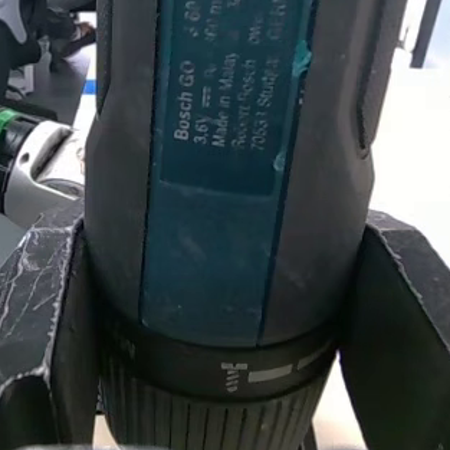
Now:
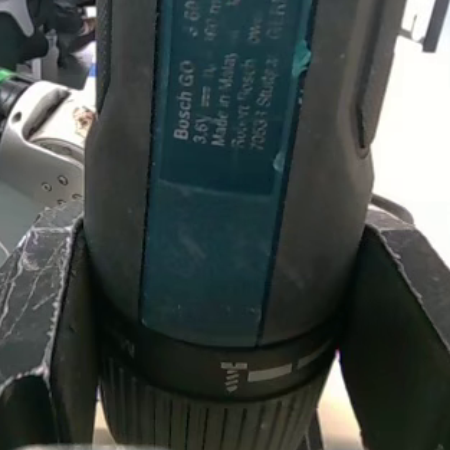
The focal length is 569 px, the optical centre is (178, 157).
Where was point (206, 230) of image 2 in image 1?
moved
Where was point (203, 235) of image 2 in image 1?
moved
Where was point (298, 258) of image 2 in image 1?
on the gripper
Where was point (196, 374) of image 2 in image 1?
on the gripper
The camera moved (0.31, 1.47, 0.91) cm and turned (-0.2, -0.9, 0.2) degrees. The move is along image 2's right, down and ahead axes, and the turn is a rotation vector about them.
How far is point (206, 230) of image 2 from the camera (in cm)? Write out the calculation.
Same point in image 1: it moved, so can't triangulate
Depth ≈ 6.5 cm
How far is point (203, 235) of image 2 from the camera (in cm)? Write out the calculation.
Same point in image 1: it moved, so can't triangulate
Depth ≈ 6.5 cm
